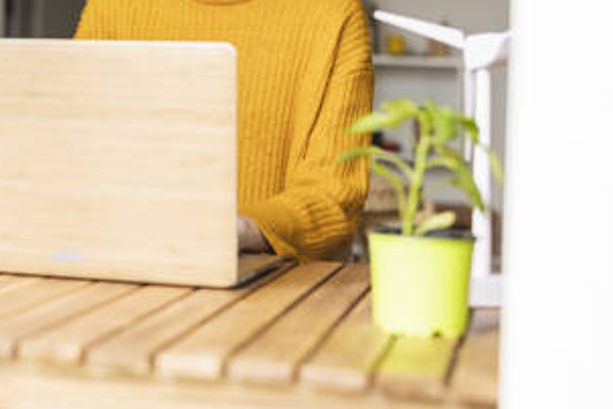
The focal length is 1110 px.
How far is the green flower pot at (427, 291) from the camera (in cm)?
97.3
